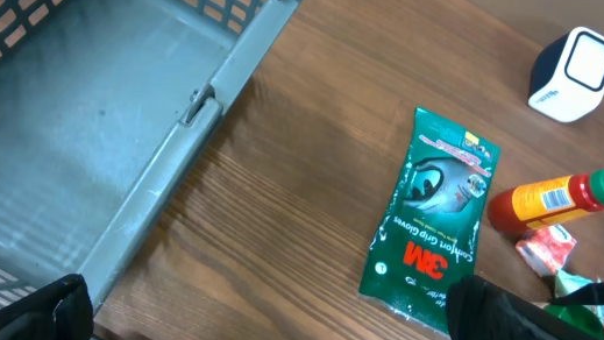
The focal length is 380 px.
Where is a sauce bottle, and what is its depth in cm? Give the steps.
Location: (538, 205)
Endpoints: (561, 177), (573, 218)
Size in pixels = sqrt((573 - 561)^2 + (218 - 177)^2) = 43 px
True size ≈ 4.9 cm
Depth = focal length * true size / size in pixels = 380 * 4.9 / 43 = 43.3 cm
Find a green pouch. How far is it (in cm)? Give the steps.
Location: (425, 243)
Endpoints: (389, 205), (477, 235)
Size in pixels = sqrt((477 - 389)^2 + (235 - 205)^2) = 93 px
True size ≈ 12.6 cm
Depth = focal length * true size / size in pixels = 380 * 12.6 / 93 = 51.5 cm
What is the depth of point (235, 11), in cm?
45.5
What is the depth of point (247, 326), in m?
0.410
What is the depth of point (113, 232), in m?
0.146
